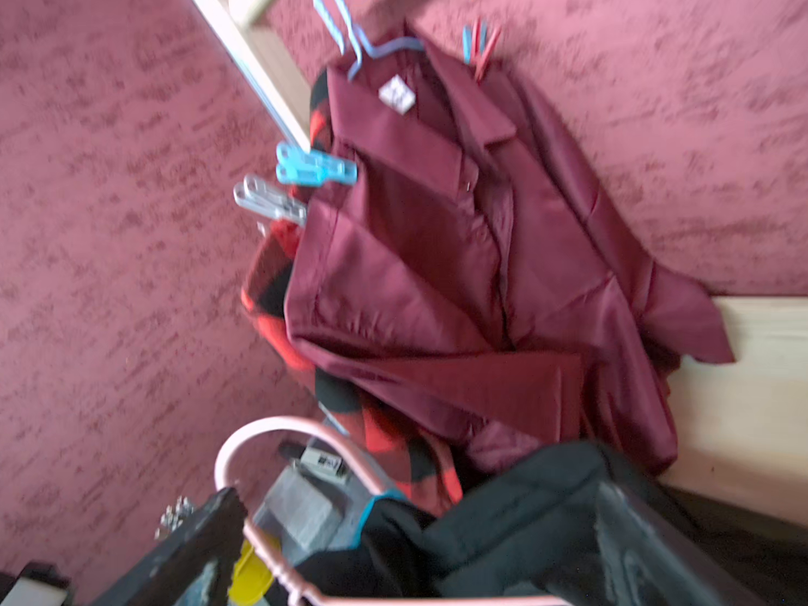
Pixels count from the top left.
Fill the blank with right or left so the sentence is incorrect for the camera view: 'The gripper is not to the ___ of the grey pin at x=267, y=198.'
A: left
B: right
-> B
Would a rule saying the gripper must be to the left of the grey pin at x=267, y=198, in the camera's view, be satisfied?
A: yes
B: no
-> B
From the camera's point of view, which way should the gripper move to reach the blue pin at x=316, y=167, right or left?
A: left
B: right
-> A
